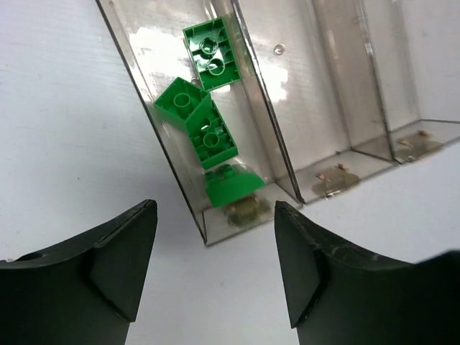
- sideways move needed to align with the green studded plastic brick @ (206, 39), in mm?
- Left by 9 millimeters
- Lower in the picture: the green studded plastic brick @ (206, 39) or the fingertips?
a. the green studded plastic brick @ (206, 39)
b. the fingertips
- b
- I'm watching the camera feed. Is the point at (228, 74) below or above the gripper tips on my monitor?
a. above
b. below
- a
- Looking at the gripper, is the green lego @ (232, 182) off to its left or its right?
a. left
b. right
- b
